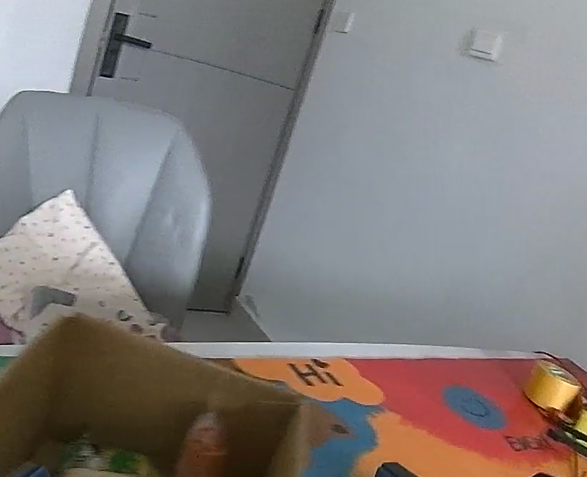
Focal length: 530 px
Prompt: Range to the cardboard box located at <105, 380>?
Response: approximately 0.30 m

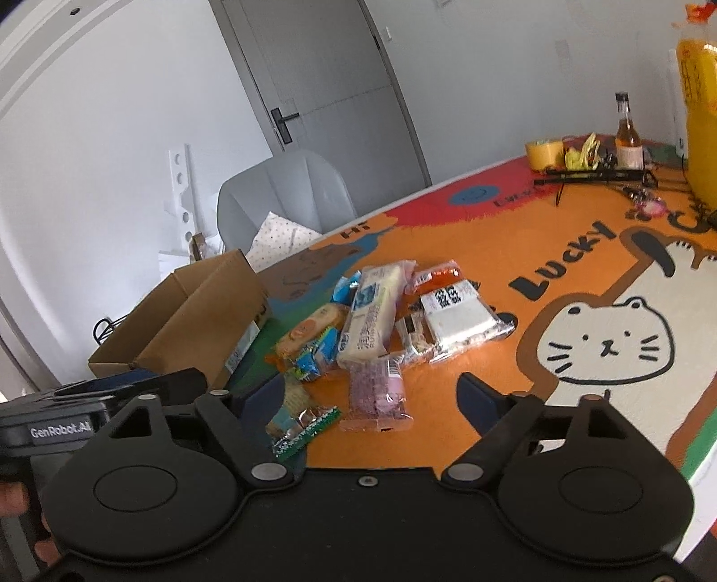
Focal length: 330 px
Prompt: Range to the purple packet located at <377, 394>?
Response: approximately 0.23 m

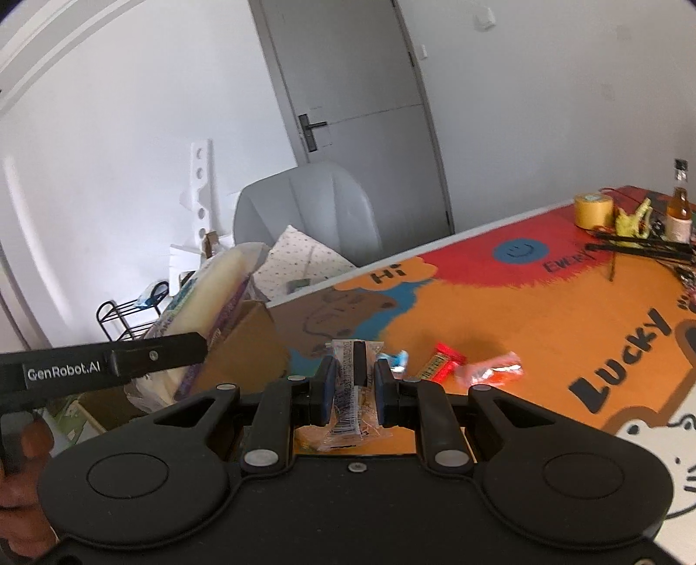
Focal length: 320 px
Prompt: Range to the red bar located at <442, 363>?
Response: approximately 0.30 m

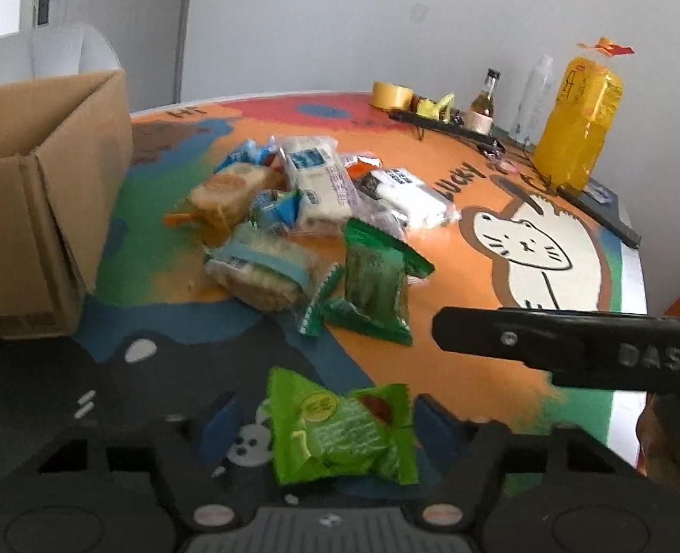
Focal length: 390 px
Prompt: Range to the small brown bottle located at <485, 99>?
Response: approximately 0.66 m

